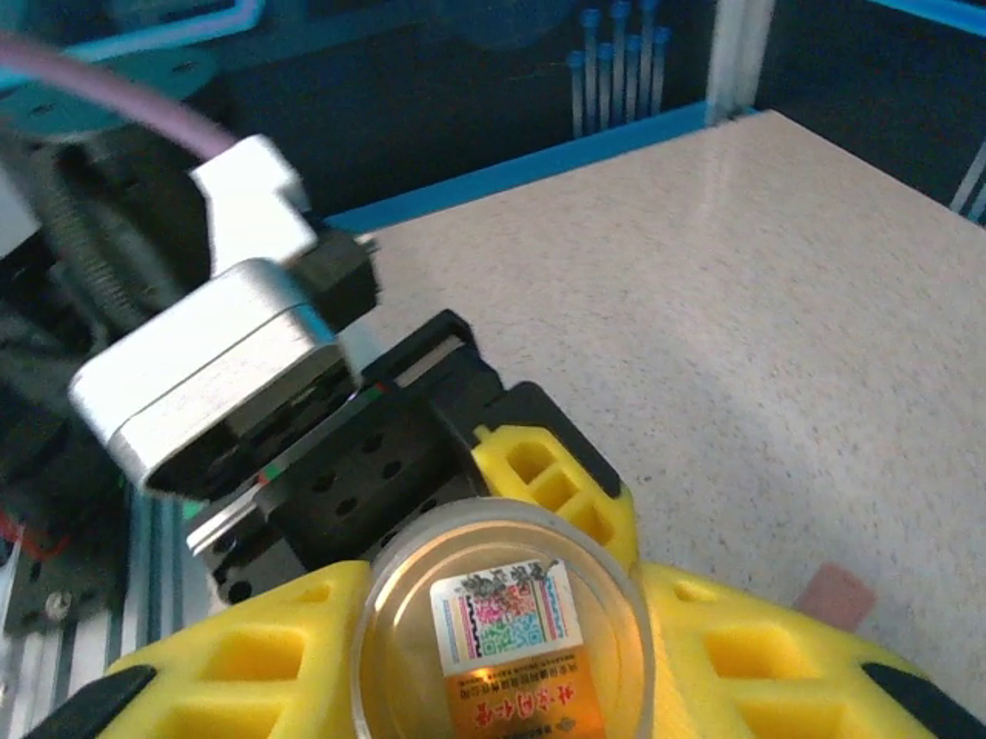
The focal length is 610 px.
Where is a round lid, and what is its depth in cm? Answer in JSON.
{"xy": [504, 627], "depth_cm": 7.3}
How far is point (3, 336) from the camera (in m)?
0.219
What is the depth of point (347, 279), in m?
0.120
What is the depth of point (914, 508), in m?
0.372
